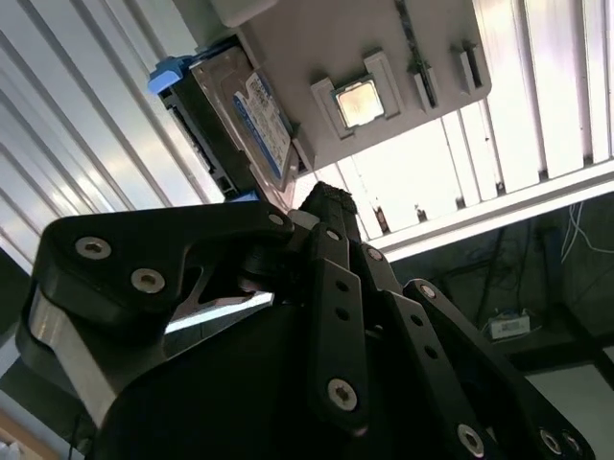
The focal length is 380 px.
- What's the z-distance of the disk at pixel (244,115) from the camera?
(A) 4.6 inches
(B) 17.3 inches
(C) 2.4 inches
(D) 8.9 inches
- D
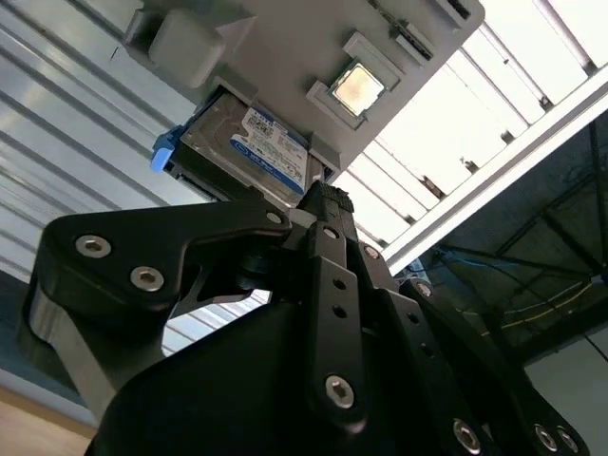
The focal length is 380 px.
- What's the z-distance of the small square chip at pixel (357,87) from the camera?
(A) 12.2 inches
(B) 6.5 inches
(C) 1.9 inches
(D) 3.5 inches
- A
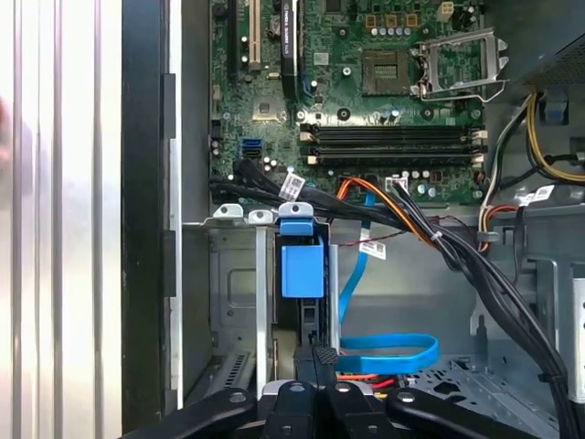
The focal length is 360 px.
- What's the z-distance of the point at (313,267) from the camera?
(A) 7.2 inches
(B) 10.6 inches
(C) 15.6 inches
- A
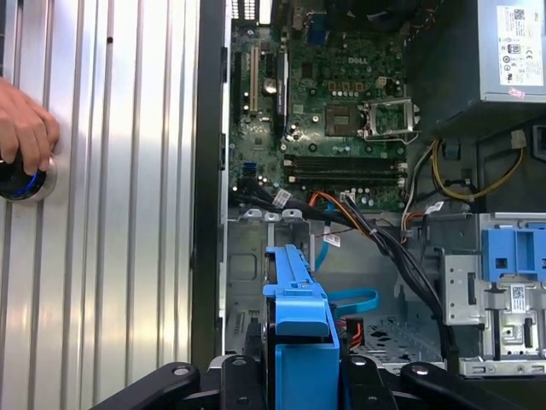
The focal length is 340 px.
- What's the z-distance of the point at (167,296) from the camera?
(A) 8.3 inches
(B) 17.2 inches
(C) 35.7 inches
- B
